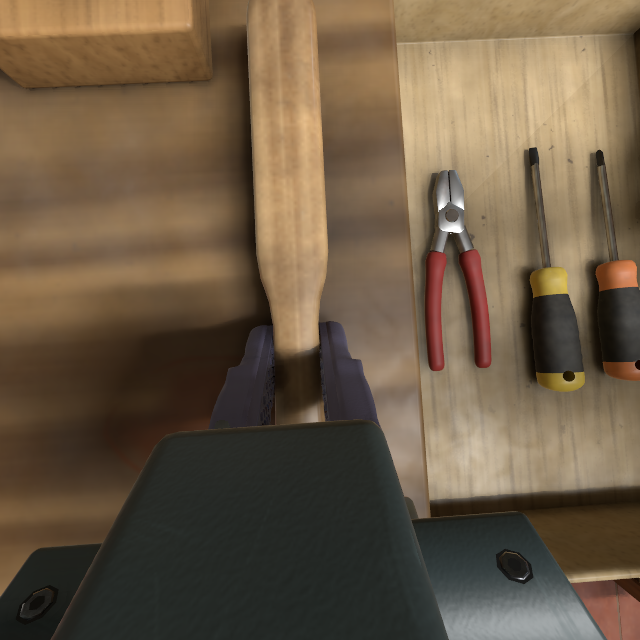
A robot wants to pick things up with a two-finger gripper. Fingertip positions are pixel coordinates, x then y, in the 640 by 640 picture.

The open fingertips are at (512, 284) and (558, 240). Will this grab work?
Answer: Yes

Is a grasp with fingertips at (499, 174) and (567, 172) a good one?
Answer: No

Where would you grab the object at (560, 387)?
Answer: [[503, 277], [582, 301]]

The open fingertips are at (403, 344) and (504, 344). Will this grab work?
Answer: No

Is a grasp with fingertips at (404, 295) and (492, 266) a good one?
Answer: Yes

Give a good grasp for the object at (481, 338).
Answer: [[411, 272], [489, 269]]

